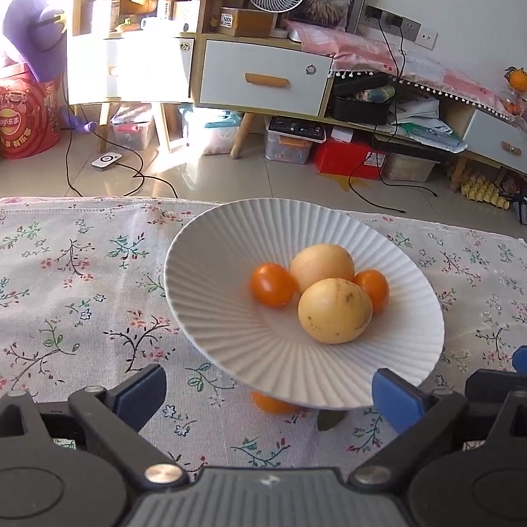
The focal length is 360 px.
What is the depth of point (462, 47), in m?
1.021
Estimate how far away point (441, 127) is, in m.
1.034
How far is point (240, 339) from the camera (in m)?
0.226
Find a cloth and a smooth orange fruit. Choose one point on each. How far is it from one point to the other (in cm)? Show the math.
Cloth: pixel (47, 299), depth ≈ 24.3 cm
Smooth orange fruit: pixel (371, 282), depth ≈ 26.4 cm
Gap in the image plane ≈ 25.4 cm
Depth gap = 26.4 − 24.3 = 2.1 cm
Distance = √(gap in the image plane² + depth gap²) = √(25.4² + 2.1²) = 25.5 cm
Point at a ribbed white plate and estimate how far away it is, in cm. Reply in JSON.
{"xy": [257, 344], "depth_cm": 23.2}
